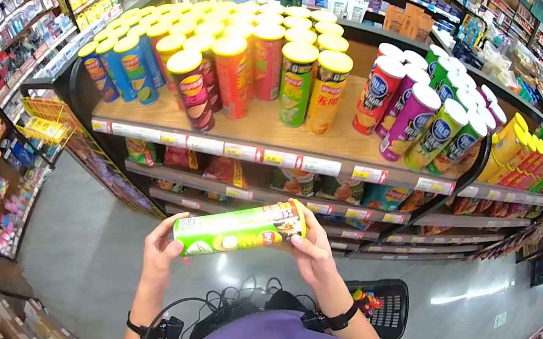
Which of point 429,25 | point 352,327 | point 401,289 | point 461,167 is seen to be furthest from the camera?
point 401,289

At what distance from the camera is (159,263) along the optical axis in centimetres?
32.1

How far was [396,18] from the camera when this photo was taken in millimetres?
719

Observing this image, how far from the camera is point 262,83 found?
57.3 centimetres

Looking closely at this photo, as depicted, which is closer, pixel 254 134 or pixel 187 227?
pixel 187 227

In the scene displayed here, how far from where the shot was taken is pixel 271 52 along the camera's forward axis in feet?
1.556

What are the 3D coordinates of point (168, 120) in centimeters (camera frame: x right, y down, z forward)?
(-27.8, -13.0, 57.9)

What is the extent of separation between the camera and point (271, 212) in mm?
364

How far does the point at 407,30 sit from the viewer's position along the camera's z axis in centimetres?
76.9

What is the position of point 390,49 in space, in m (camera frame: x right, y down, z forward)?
(0.294, -0.281, 0.456)

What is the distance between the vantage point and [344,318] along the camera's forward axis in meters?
0.376

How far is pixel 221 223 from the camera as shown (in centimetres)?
34.9

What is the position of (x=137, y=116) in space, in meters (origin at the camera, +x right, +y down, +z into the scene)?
(-0.387, -0.149, 0.585)

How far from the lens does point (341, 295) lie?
375mm

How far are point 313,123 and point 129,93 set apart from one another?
536 millimetres

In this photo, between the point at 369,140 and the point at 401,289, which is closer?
the point at 369,140

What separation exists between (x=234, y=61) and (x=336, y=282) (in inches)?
18.64

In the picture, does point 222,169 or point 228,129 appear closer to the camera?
point 228,129

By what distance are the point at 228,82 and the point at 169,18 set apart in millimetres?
292

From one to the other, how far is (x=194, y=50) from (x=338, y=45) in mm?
309

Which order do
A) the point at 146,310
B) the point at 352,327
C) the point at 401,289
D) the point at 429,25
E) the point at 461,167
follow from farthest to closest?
the point at 401,289 > the point at 429,25 > the point at 461,167 > the point at 352,327 > the point at 146,310

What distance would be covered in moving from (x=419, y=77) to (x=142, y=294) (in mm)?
709

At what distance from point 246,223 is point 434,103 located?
0.430 meters
